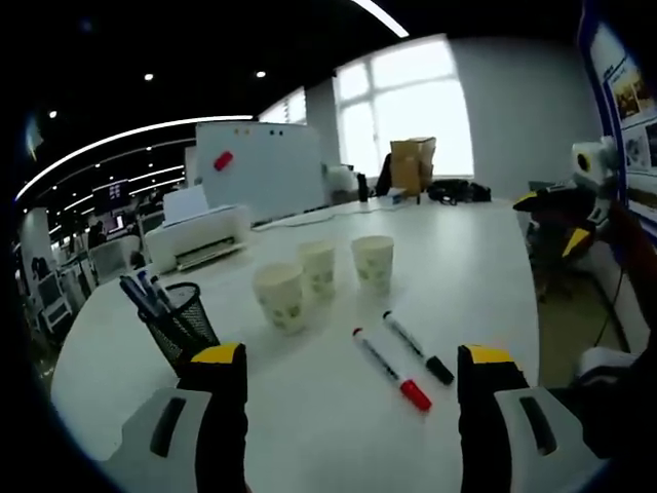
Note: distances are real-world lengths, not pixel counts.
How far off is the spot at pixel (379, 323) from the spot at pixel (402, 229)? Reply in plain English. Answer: My estimate is 50.9 cm.
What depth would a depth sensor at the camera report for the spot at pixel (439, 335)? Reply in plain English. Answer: I'd estimate 23.3 cm.
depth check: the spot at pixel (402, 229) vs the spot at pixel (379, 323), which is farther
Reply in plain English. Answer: I'd go with the spot at pixel (402, 229).
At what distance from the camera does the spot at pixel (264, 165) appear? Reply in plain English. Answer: The camera is 114.6 cm from the spot at pixel (264, 165).
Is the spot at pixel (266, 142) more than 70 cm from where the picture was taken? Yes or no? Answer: yes
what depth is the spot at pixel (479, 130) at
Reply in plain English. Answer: About 161.6 cm from the camera.
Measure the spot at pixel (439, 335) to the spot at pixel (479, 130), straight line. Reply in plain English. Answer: Straight line: 222.9 cm.
